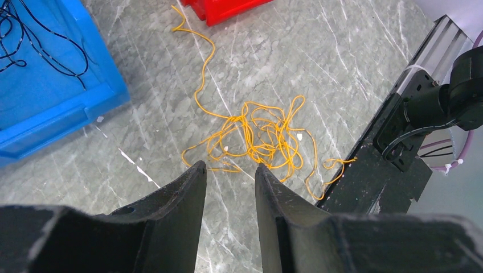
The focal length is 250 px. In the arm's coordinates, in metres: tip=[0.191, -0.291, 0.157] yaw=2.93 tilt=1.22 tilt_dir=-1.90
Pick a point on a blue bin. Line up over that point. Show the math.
Blue bin: at (34, 122)
Spot straight below the gripper: (195, 189)
Offset right in the image ≈ -0.142 m
Offset up in the image ≈ 0.041 m
Image right, in the arm's axes = (cos(yaw), sin(yaw)) = (cos(2.93), sin(2.93)) = (-0.978, 0.210)
Image up, in the arm's axes = (-sin(yaw), cos(yaw)) = (-0.210, -0.978)
Move = offset right · image right + offset up · image up = -0.142 · (-0.978, 0.210) + 0.041 · (-0.210, -0.978) = (0.130, -0.070) m
New position = tip + move = (0.191, -0.291) + (0.130, -0.070) = (0.321, -0.361) m
Distance to move = √(0.130² + (-0.070)²) = 0.148 m
Lined up already (within 0.02 m)? 0.148 ≥ 0.02, so no
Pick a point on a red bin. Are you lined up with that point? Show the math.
Red bin: at (215, 11)
Spot straight below the gripper: (195, 189)
Offset right in the image ≈ 0.001 m
Offset up in the image ≈ 0.208 m
Image right, in the arm's axes = (cos(yaw), sin(yaw)) = (cos(2.93), sin(2.93)) = (-0.978, 0.210)
Image up, in the arm's axes = (-sin(yaw), cos(yaw)) = (-0.210, -0.978)
Move = offset right · image right + offset up · image up = 0.001 · (-0.978, 0.210) + 0.208 · (-0.210, -0.978) = (-0.045, -0.203) m
New position = tip + move = (0.191, -0.291) + (-0.045, -0.203) = (0.146, -0.494) m
Distance to move = √((-0.045)² + (-0.203)²) = 0.208 m
Lined up (within 0.02 m)? 0.208 ≥ 0.02, so no
